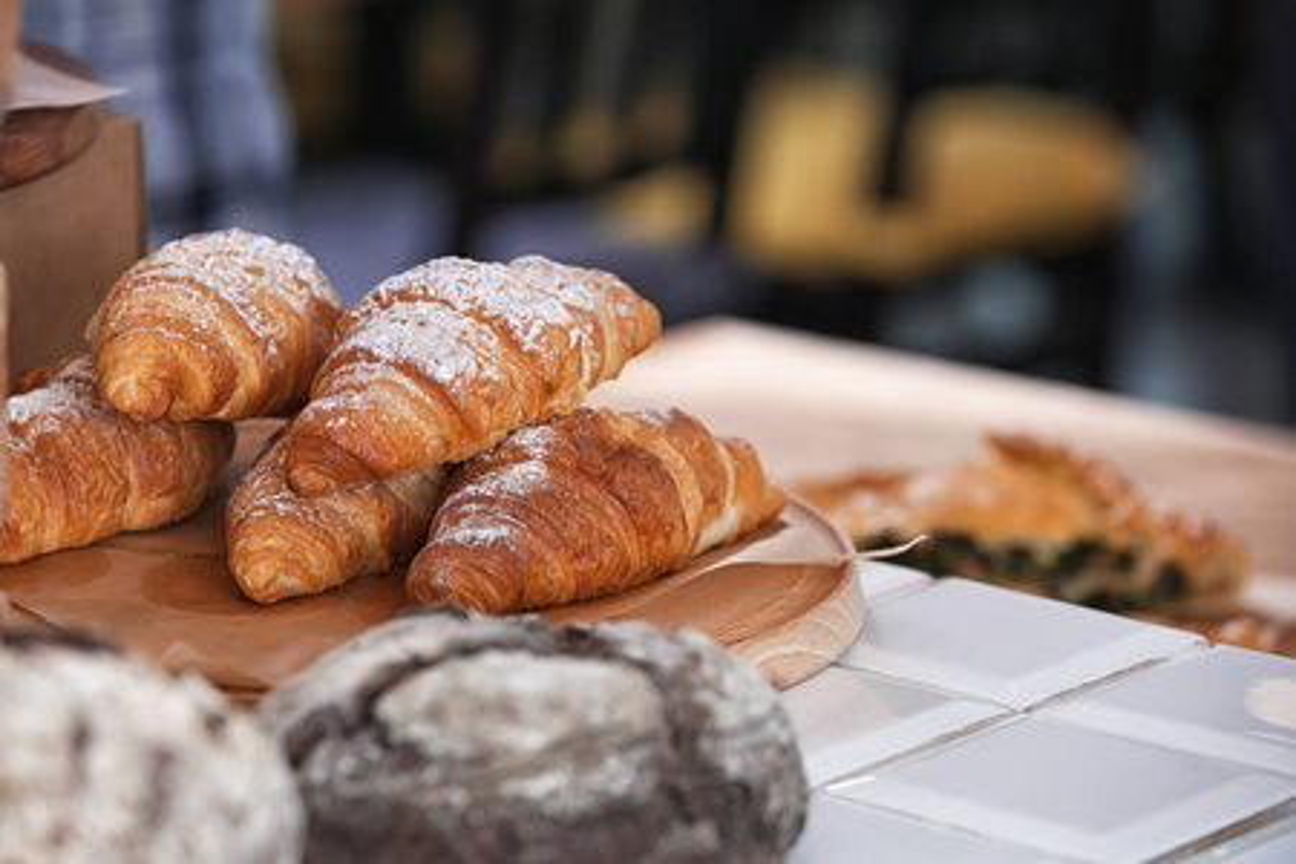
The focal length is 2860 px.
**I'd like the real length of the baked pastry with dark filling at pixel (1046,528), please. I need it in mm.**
I make the baked pastry with dark filling at pixel (1046,528) about 208 mm.

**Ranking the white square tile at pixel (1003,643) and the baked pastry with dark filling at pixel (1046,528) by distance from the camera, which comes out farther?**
The baked pastry with dark filling is further.

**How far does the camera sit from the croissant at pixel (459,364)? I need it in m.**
Maybe 0.944 m.

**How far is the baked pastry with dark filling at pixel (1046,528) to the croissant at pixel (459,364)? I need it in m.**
Approximately 0.457 m.

